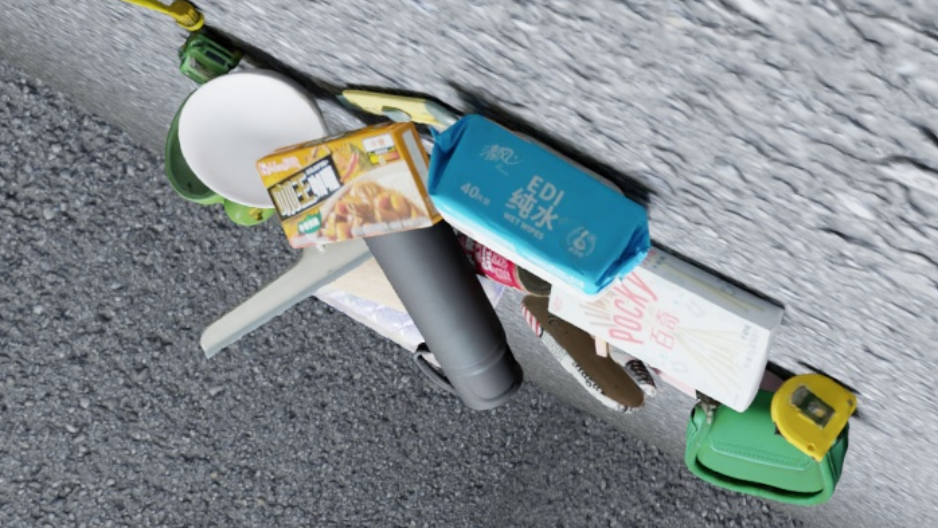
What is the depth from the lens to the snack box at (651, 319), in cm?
83.2
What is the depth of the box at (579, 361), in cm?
118.8
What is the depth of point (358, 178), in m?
0.88
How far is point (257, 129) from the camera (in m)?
0.94
